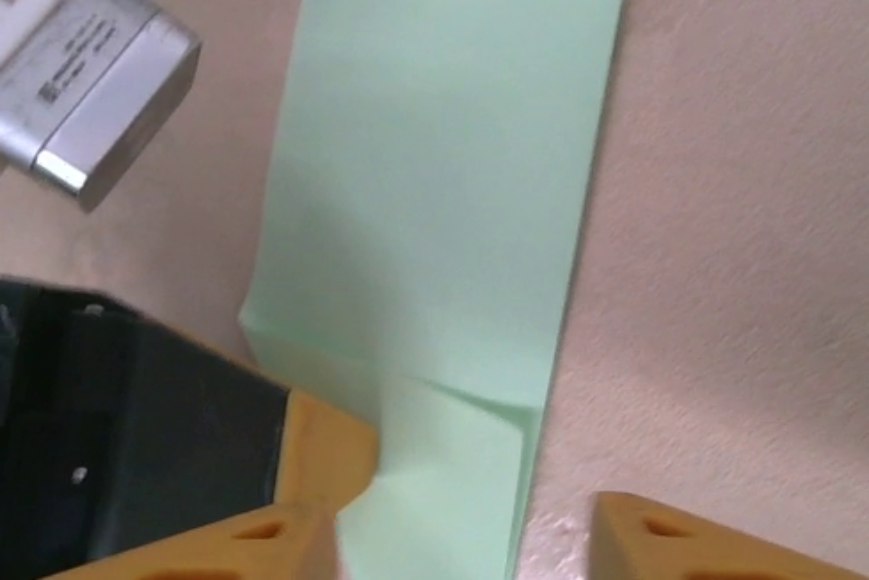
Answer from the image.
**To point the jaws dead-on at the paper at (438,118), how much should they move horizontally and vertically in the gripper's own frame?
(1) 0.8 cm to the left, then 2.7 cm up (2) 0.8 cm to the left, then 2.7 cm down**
1

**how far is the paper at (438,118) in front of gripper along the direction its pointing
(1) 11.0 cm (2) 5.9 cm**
1

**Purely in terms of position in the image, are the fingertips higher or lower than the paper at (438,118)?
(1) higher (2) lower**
2

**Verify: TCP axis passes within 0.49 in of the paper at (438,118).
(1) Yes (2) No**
2

